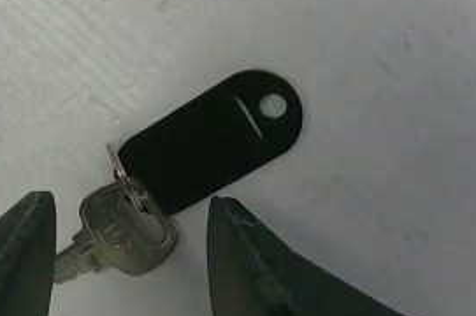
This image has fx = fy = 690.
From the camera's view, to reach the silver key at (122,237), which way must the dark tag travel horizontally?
Left.
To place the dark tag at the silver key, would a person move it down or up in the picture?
Down.
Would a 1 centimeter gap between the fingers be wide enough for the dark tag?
No.
